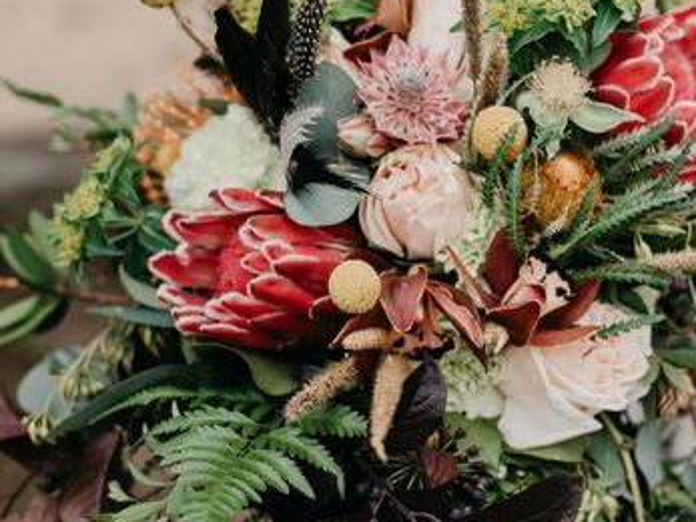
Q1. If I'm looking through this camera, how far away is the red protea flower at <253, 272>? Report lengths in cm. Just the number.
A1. 98.3

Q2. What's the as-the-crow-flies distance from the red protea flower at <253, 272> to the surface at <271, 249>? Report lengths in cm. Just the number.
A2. 1.4

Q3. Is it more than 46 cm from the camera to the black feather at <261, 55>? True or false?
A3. True.

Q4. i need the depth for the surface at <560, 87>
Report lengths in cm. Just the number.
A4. 98.9

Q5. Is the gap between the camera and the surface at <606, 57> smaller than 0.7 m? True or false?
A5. False.

